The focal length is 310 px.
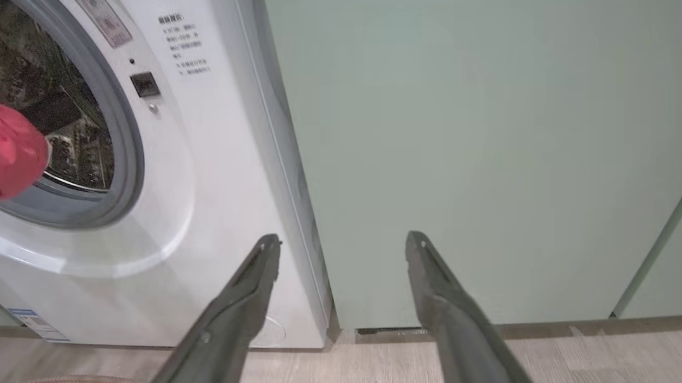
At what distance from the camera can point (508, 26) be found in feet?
0.78

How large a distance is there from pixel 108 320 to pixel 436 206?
578mm

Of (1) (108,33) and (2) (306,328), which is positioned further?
(2) (306,328)

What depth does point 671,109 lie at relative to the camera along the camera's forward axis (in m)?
0.27

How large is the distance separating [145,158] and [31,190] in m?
0.25

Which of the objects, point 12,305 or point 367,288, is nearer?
point 367,288

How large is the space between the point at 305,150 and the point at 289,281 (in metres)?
0.20

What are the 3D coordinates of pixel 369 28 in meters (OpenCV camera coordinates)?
(0.022, -0.128, 0.242)

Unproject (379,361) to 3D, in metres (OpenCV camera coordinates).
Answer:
(0.065, 0.288, 0.519)

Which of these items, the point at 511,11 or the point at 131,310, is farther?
the point at 131,310

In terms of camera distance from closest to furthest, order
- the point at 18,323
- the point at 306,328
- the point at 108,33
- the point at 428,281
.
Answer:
the point at 428,281 < the point at 108,33 < the point at 306,328 < the point at 18,323

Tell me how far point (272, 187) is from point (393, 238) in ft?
0.50

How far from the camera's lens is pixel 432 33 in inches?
9.56

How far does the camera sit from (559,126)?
0.923 feet

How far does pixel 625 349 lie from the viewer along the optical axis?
1.572 ft

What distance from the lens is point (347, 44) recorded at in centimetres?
25.0

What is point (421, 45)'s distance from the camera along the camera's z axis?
248 mm

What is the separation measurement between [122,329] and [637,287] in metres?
0.81

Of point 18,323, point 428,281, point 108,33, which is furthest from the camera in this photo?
point 18,323

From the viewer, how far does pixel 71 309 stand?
512 millimetres

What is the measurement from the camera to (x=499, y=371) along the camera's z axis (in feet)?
0.20

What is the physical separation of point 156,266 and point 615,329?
2.415ft

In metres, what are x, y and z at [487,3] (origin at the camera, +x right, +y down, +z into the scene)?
(0.110, -0.141, 0.230)
